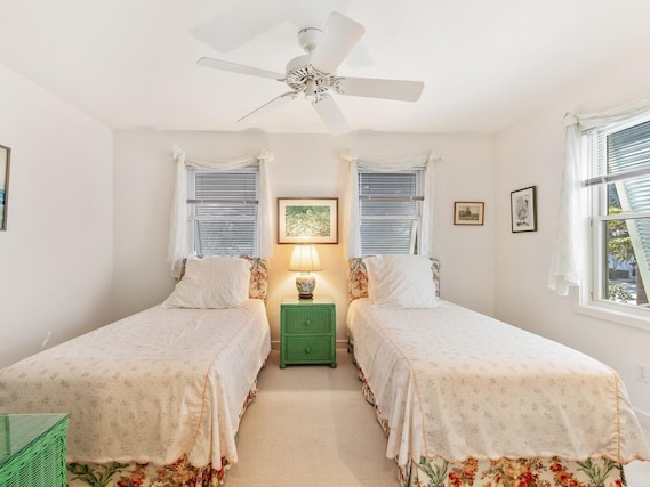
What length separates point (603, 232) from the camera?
2.50 meters

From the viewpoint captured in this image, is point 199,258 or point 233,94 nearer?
point 233,94

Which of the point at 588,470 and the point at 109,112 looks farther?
the point at 109,112

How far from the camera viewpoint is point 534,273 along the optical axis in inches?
121

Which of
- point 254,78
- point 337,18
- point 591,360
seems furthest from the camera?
point 254,78

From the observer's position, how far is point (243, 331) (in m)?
2.21

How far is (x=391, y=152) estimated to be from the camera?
11.7 feet

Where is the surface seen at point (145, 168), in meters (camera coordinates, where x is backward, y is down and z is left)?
(-3.40, -0.80, 1.92)

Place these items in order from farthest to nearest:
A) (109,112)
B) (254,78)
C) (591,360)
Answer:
1. (109,112)
2. (254,78)
3. (591,360)

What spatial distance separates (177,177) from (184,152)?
0.95 ft

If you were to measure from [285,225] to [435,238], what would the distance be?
1616 millimetres

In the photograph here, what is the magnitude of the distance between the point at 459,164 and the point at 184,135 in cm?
299

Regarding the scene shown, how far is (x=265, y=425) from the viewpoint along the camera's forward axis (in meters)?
2.09

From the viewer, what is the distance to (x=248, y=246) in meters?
3.52

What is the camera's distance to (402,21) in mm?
1770

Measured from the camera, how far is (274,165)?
11.4 feet

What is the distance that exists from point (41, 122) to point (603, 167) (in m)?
4.26

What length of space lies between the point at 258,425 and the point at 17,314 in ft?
6.20

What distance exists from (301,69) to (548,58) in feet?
5.44

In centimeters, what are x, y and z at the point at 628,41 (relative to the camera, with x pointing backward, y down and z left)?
(-201, -120, -179)

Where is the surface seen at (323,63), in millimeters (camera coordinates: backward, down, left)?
(-1617, -895, 8)

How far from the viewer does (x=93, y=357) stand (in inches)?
61.2

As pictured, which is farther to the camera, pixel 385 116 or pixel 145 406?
pixel 385 116
